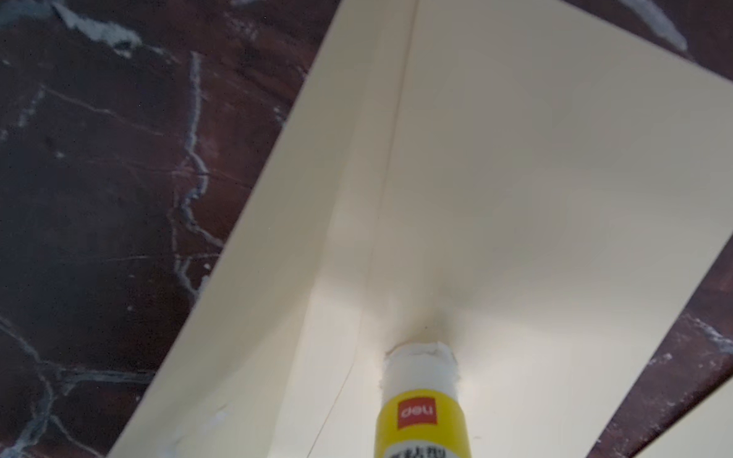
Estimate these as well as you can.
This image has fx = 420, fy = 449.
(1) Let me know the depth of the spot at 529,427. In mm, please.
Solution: 136 mm
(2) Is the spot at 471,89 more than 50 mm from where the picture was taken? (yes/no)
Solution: Yes
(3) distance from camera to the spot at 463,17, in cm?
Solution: 10 cm
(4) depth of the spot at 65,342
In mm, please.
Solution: 146 mm
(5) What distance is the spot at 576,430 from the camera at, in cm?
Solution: 13 cm
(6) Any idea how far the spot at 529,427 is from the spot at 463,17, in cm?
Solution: 12 cm
